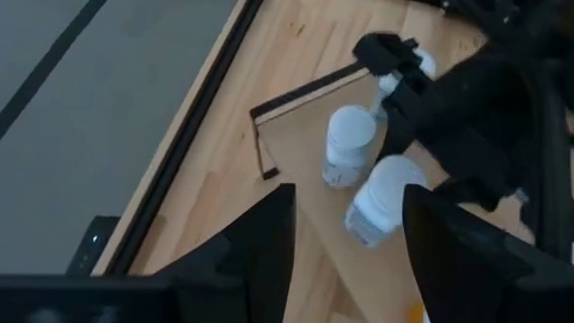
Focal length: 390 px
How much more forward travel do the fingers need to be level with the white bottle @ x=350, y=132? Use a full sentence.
The gripper's remaining advance to be level with the white bottle @ x=350, y=132 is 20.0 centimetres.
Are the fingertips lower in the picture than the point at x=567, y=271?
No.
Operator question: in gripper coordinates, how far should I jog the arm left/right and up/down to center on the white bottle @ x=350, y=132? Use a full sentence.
In the end effector's frame, pointing the fingers straight at the white bottle @ x=350, y=132 calls for a shift of 1.3 centimetres to the right and 4.7 centimetres down.
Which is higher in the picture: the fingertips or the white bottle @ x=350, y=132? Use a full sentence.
In the picture, the white bottle @ x=350, y=132 appears higher than the fingertips.
